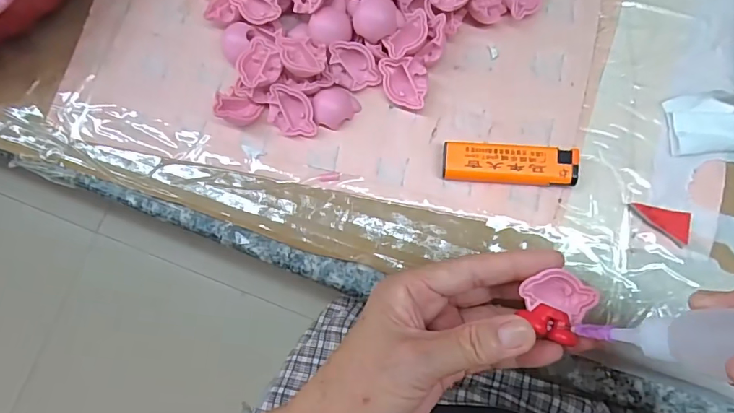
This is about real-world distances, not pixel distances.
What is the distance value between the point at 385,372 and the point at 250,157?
0.558ft

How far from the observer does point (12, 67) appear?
1.097 ft

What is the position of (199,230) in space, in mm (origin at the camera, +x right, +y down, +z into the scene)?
(-113, 16, 308)

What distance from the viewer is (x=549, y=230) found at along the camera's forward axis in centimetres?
28.3

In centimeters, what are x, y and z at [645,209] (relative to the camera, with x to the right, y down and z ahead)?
(16.5, 0.2, 27.3)

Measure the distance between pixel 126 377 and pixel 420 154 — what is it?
138.9 centimetres

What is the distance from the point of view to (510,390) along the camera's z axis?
352 mm

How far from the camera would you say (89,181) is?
321 mm

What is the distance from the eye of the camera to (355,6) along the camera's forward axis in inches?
11.52

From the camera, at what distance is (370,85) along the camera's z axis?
30.6 cm

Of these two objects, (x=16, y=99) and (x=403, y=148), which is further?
(x=16, y=99)

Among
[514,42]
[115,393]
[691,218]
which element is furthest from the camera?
[115,393]

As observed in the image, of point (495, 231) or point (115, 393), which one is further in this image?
point (115, 393)

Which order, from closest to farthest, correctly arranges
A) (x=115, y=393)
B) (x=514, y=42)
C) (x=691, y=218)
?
1. (x=691, y=218)
2. (x=514, y=42)
3. (x=115, y=393)

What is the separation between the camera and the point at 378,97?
308mm

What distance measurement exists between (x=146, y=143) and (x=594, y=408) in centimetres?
38.7

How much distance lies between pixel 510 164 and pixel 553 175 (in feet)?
0.085

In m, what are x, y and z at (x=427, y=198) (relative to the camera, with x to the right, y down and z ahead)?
(0.038, -0.005, 0.291)

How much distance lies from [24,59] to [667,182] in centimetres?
44.8

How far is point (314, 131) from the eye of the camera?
0.991ft

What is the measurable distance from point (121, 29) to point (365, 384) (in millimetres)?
304

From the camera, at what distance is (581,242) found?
279 millimetres
